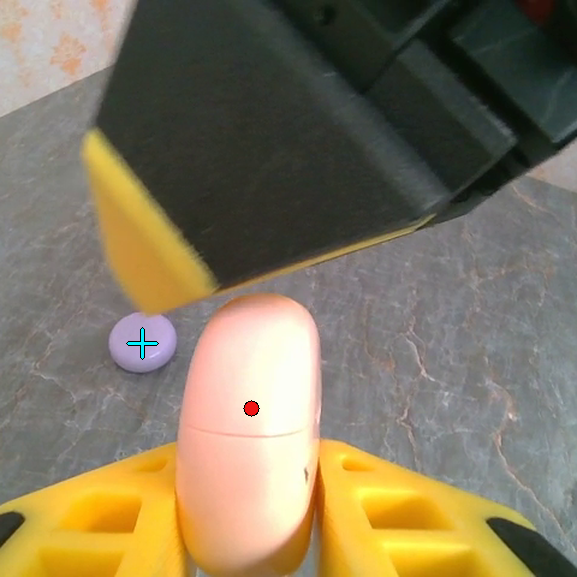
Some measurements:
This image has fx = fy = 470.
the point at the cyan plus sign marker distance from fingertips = 25.8 cm
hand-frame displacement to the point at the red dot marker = left: 0.0 cm, up: 2.5 cm and back: 1.3 cm
